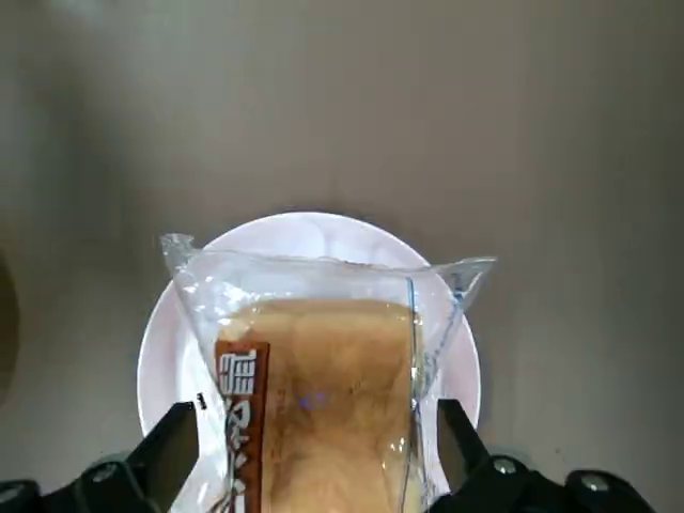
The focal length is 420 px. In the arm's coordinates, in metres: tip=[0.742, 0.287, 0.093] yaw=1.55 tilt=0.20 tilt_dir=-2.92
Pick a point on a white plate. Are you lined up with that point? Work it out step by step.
White plate: at (311, 236)
Spot straight below the gripper: (320, 403)
Error right in the picture ≈ -0.014 m
Error up in the picture ≈ 0.073 m
Picture right, in the arm's axes = (cos(yaw), sin(yaw)) = (cos(1.55), sin(1.55)) = (0.021, 1.000)
Picture up, in the arm's axes = (-sin(yaw), cos(yaw)) = (-1.000, 0.021)
Move = error right * picture right + error up * picture up = -0.014 * (0.021, 1.000) + 0.073 * (-1.000, 0.021) = (-0.073, -0.012) m
Target = tip + move = (0.742, 0.287) + (-0.073, -0.012) = (0.669, 0.275) m
Length of the move = sqrt((-0.073)^2 + (-0.012)^2) = 0.074 m
Lined up (within 0.02 m)? 0.074 >= 0.02, so no
